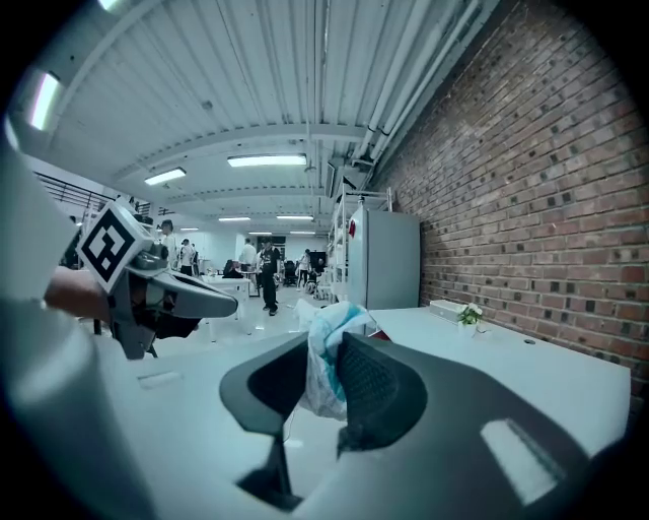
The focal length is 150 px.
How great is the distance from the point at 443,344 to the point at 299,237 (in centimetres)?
436.9

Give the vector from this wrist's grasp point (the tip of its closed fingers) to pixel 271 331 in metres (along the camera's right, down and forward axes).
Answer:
(-0.825, 1.047, 1.963)

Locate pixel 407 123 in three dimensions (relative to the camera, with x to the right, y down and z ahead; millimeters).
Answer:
(871, -1463, 1238)

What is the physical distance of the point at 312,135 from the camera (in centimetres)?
167.1

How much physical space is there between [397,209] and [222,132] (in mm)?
2692

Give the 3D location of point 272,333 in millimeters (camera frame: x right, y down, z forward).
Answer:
(-792, 1096, 2003)

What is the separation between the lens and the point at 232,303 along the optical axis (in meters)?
0.159

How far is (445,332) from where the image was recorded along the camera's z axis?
0.566 m

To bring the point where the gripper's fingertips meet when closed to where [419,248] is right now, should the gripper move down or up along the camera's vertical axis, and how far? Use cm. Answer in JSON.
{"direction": "up", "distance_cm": 13.2}

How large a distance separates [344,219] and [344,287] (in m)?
0.764

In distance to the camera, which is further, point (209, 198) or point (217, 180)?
point (209, 198)

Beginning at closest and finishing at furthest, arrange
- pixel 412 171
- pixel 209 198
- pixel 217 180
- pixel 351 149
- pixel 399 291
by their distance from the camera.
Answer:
pixel 399 291 → pixel 412 171 → pixel 351 149 → pixel 217 180 → pixel 209 198

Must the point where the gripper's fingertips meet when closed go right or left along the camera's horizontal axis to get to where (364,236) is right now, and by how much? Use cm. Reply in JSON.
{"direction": "right", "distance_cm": 29.5}

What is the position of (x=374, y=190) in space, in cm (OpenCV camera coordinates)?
(81.1, -114.9, 244.0)

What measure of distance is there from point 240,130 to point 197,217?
3.813 meters

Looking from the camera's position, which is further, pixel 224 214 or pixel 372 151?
pixel 224 214

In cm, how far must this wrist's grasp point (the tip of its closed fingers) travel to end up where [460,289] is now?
113.9

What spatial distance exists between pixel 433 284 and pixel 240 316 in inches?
116.66

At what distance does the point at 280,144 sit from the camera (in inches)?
80.60

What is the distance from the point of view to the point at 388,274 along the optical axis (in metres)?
1.169

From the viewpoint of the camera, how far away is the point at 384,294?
3.813 feet

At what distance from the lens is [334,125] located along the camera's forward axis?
1657mm

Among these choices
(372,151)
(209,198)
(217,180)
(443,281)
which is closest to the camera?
(443,281)

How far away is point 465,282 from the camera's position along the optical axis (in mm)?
770

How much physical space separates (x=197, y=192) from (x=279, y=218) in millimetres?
2586

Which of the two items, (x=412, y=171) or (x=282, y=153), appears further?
(x=282, y=153)

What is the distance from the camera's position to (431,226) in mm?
1127
